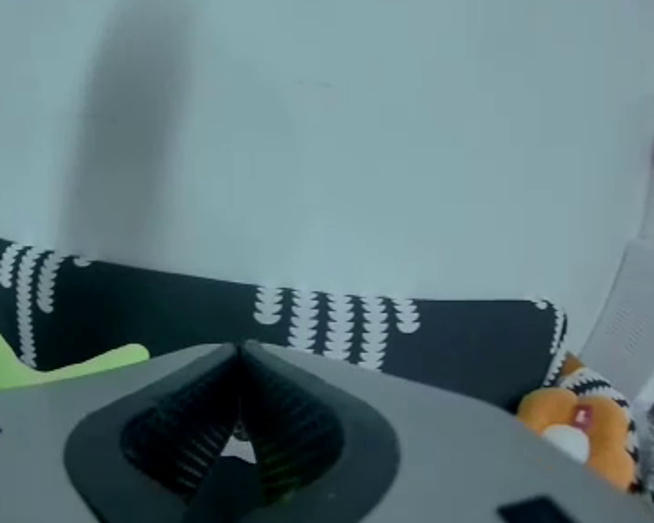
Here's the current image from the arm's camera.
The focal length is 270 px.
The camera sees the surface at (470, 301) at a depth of 61.7 cm.
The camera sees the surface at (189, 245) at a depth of 46.3 cm.
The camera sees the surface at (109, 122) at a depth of 34.4 cm.
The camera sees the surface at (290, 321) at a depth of 49.0 cm.
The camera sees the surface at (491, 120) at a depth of 47.8 cm.
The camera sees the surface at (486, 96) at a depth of 45.9 cm.
